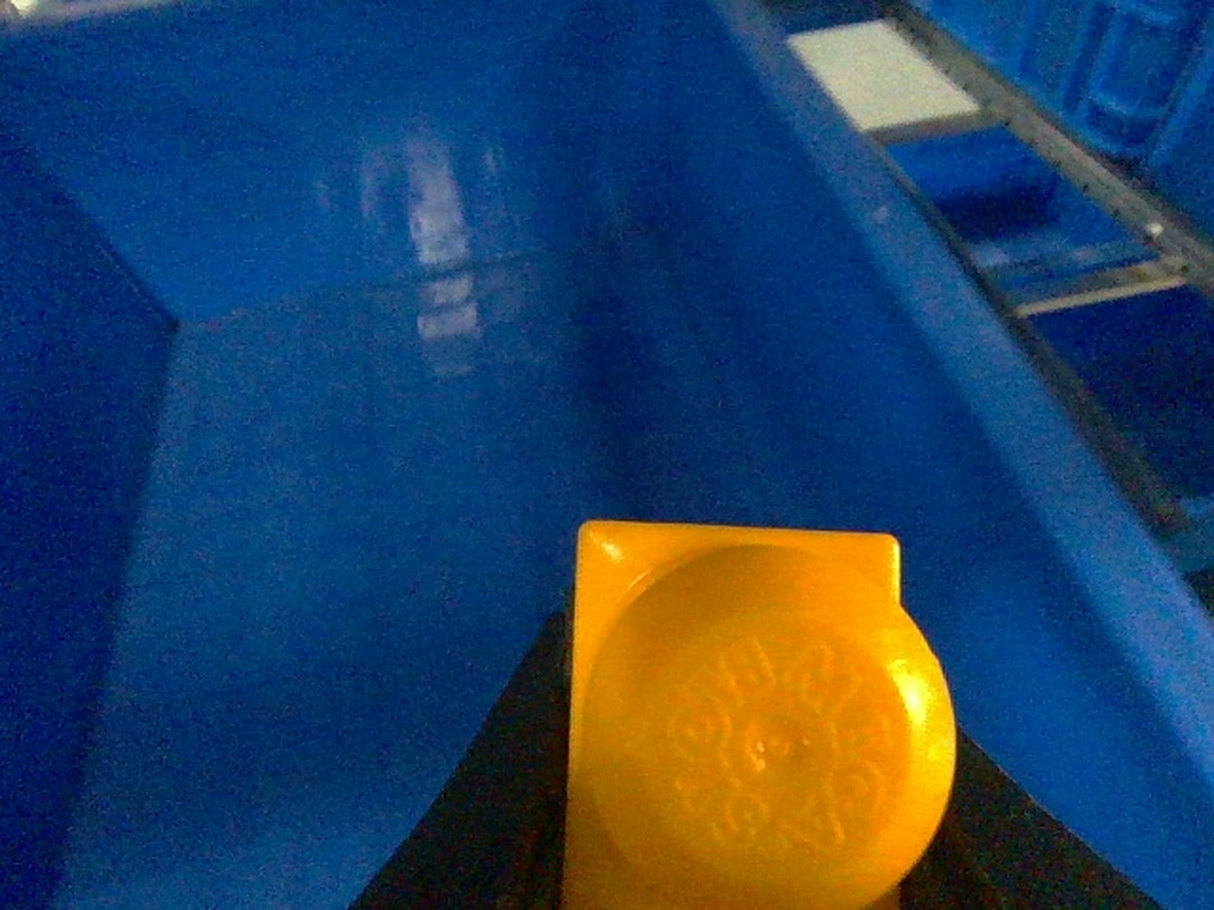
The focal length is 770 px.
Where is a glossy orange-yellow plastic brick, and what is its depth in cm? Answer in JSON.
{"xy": [765, 734], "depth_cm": 6.1}
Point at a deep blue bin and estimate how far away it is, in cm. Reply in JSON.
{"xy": [516, 270], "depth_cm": 45.7}
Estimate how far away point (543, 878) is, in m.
0.07
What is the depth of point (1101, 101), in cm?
51.1
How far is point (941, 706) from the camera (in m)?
0.06
